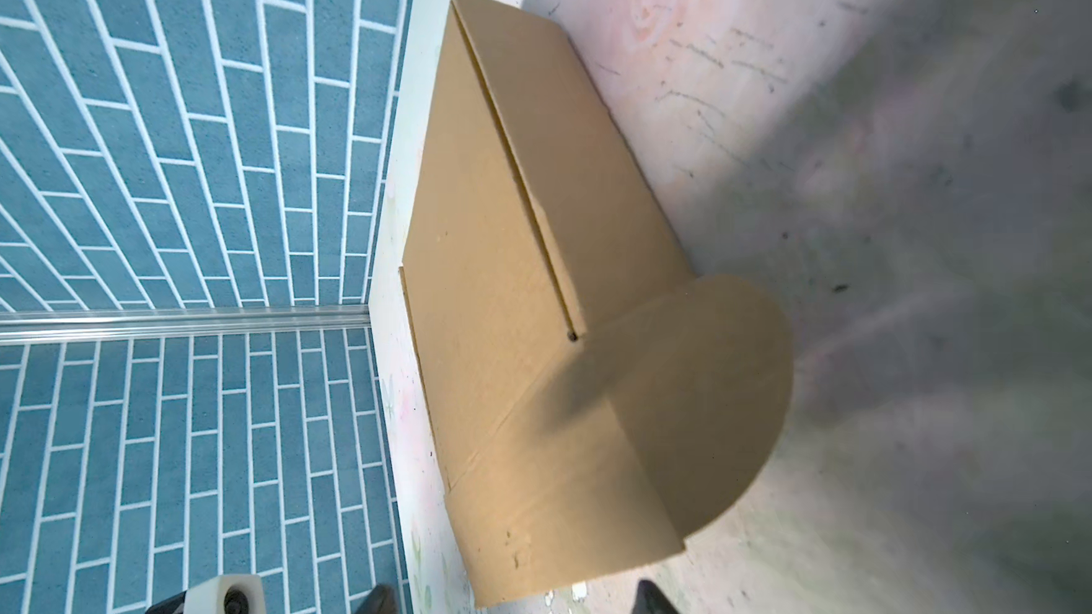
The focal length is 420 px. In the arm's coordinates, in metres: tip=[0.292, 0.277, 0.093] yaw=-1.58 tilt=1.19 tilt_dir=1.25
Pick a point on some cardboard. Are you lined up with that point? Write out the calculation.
Cardboard: at (536, 337)
Where the gripper would land if it went straight down: (746, 527)
Gap right in the picture ≈ -0.029 m
Gap up in the picture ≈ 0.052 m
Picture right, in the arm's axes = (cos(yaw), sin(yaw)) = (cos(-1.58), sin(-1.58)) = (-0.009, -1.000)
Picture up, in the arm's axes = (-sin(yaw), cos(yaw)) = (1.000, -0.009)
Move = gap right × picture right + gap up × picture up = -0.029 × (-0.009, -1.000) + 0.052 × (1.000, -0.009) = (0.052, 0.029) m
Target = tip + move = (0.292, 0.277) + (0.052, 0.029) = (0.344, 0.306) m
Distance to move = √(0.052² + 0.029²) = 0.060 m
Lined up (within 0.02 m)? 0.060 ≥ 0.02, so no
